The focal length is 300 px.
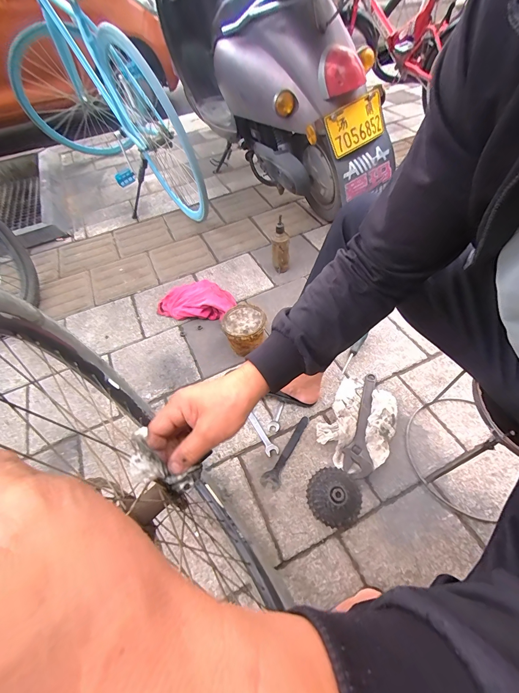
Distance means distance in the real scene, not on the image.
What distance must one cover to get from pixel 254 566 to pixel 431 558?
0.37 metres

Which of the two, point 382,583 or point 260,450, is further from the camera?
point 260,450

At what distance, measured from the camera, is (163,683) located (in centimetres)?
7.3

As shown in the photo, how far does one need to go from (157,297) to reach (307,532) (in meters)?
0.89

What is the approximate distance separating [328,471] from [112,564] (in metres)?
0.68

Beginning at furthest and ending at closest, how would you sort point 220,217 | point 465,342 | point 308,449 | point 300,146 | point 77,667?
point 220,217 → point 300,146 → point 308,449 → point 465,342 → point 77,667

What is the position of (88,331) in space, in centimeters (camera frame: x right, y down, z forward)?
(-58.3, -5.0, 102.1)

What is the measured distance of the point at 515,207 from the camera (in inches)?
8.04

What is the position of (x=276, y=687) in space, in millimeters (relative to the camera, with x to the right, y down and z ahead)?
(4, 89, 78)

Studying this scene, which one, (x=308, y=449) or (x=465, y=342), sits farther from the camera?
(x=308, y=449)

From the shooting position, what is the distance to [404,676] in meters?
0.09

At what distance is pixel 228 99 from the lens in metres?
1.20

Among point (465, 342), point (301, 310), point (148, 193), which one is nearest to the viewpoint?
point (301, 310)

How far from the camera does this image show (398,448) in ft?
2.41

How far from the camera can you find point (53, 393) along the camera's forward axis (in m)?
0.85

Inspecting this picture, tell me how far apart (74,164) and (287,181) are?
1.48 meters

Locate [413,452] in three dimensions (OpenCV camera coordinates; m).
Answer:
(0.378, 0.259, 0.731)

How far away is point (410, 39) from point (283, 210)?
1.16 metres

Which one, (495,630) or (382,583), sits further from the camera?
(382,583)

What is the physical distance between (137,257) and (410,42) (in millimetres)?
1774

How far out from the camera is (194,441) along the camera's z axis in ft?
1.09

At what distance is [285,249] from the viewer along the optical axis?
1078 millimetres

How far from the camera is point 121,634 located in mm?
77
